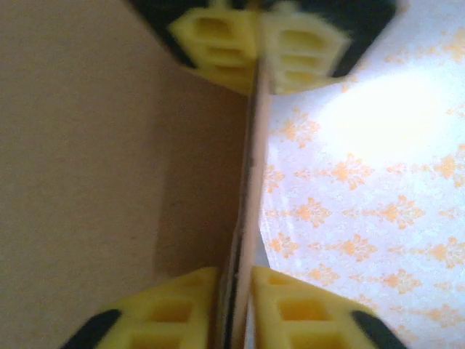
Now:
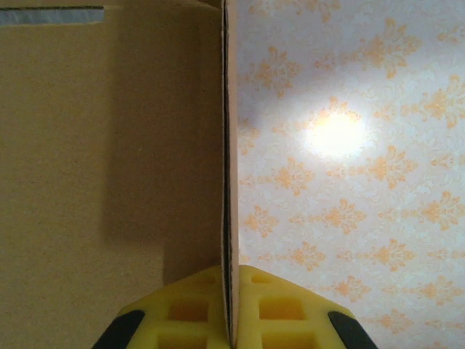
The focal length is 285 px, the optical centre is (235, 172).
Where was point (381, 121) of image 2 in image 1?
[455, 118]
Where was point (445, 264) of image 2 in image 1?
out of view
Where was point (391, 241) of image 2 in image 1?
[450, 239]
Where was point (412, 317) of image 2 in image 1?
out of view
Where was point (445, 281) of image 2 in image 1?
out of view
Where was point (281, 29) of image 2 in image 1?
hidden
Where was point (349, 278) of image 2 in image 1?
[399, 271]
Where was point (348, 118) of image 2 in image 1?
[416, 115]
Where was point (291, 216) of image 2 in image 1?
[345, 209]
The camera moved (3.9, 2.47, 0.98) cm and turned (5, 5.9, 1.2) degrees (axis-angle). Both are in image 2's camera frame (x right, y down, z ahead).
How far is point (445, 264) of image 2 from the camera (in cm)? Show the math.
Same point in image 1: out of view, so can't triangulate
Depth by eye ≈ 39.9 cm
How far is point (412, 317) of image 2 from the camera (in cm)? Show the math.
Same point in image 1: out of view, so can't triangulate
Depth by eye ≈ 45.5 cm
